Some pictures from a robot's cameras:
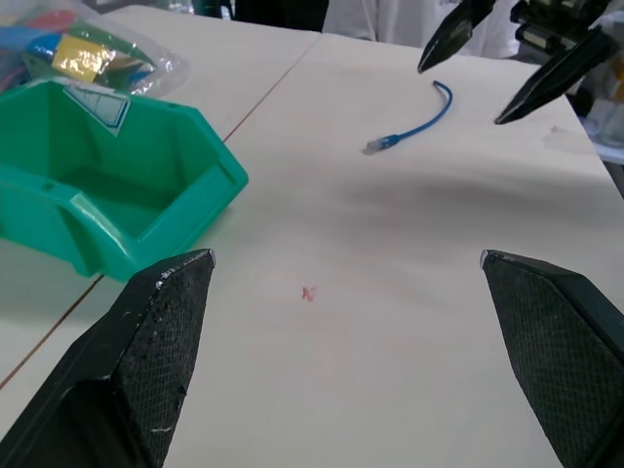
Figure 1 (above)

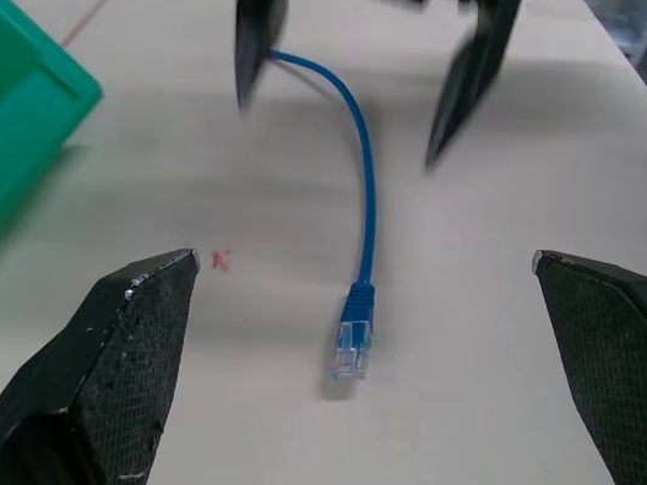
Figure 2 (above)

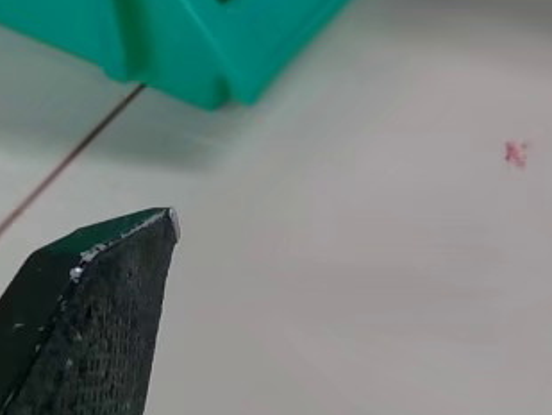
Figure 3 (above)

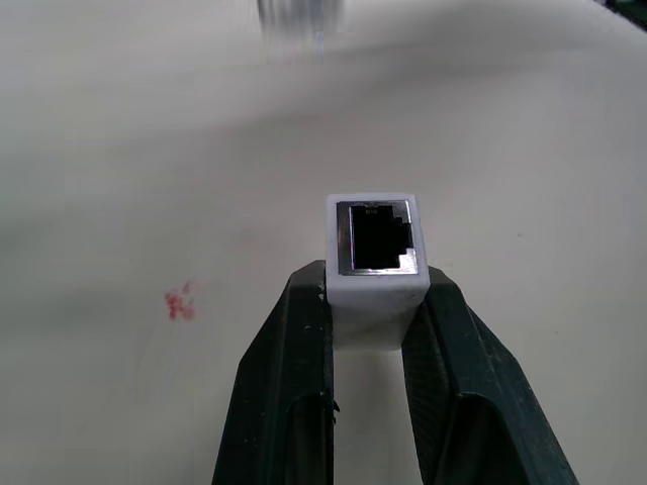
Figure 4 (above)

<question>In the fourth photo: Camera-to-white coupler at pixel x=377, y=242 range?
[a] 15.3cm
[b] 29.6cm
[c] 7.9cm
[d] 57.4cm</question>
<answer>c</answer>
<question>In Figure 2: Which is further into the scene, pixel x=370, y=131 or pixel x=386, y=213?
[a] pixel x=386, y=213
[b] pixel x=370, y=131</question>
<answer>b</answer>
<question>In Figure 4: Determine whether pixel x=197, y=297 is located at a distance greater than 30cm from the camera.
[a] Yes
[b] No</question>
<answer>b</answer>
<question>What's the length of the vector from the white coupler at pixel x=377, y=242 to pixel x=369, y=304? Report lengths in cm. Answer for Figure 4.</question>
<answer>1.2cm</answer>
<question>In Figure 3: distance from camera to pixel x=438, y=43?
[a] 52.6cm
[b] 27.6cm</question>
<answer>b</answer>
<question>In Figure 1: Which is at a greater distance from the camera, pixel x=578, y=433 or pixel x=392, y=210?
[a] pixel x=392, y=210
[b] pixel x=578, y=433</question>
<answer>a</answer>
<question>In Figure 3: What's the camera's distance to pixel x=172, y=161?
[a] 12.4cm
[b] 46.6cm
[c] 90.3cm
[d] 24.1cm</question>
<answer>d</answer>
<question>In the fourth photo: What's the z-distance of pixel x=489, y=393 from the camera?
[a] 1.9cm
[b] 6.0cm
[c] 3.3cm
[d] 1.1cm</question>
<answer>b</answer>
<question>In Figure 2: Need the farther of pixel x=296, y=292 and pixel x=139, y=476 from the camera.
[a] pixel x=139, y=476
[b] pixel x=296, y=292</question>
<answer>b</answer>
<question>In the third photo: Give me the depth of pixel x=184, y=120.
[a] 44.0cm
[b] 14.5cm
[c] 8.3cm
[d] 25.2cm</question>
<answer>d</answer>
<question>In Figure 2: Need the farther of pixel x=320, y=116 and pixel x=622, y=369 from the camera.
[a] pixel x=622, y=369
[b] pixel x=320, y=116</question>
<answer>b</answer>
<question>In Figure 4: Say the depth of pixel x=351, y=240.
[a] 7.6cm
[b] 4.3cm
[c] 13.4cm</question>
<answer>a</answer>
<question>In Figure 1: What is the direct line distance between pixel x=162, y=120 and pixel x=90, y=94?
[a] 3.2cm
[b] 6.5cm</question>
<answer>b</answer>
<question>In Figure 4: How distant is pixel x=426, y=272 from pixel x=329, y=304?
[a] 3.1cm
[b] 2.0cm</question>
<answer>b</answer>
